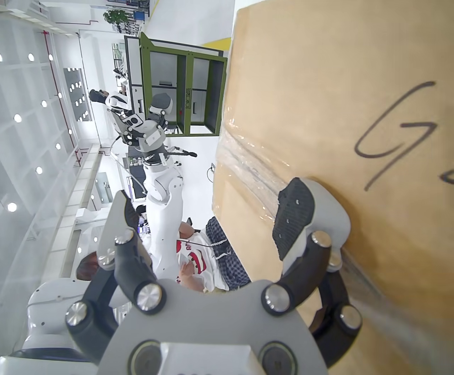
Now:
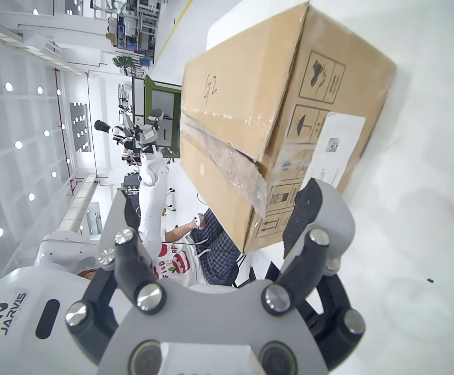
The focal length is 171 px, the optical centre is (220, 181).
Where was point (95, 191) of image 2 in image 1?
[101, 162]
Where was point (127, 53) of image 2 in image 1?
[119, 6]
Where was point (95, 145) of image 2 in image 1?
[95, 113]
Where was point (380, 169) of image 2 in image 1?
out of view
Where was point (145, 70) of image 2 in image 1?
[140, 25]
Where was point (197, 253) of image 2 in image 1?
[215, 254]
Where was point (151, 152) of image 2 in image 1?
[158, 161]
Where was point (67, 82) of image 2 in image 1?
[58, 46]
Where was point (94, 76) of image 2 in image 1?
[86, 36]
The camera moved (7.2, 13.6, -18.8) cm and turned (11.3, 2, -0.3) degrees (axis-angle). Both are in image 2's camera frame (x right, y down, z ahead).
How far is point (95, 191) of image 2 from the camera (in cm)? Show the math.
Same point in image 1: (101, 162)
Lens distortion: small
Corrected for the turn = (101, 162) rotated by (-11.3, -2, 0.3) degrees = (92, 195)
Parallax in y = 195 − 191 = 4 px, too small to triangulate
Depth by eye ≈ 547.1 cm
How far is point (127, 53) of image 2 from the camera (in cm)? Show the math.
Same point in image 1: (119, 6)
Lens distortion: too large to triangulate
Depth by eye ≈ 471.9 cm
